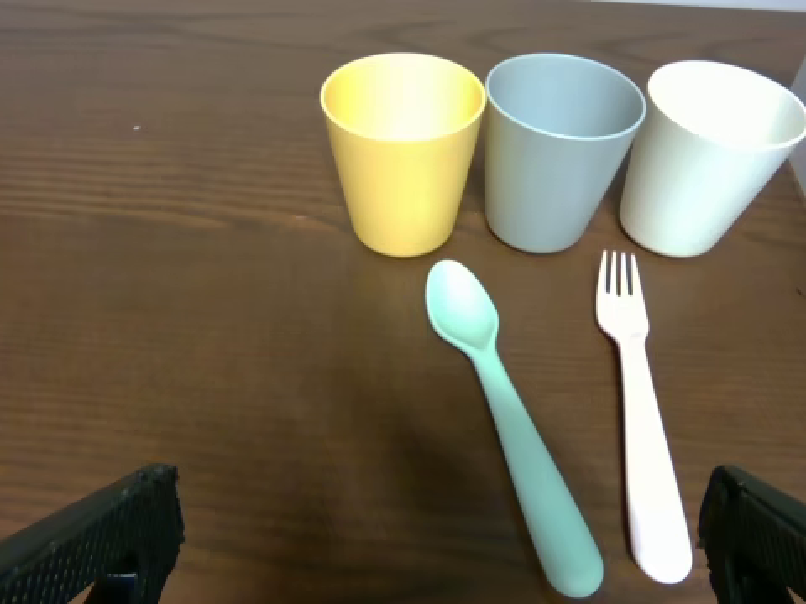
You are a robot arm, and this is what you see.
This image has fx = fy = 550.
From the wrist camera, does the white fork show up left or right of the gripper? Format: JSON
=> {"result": "right"}
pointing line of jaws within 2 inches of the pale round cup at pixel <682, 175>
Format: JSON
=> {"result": false}
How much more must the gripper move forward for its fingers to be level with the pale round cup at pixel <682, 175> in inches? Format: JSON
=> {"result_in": 7.6}
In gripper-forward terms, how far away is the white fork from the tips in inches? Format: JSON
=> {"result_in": 2.8}
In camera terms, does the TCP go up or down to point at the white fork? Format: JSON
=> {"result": "down"}
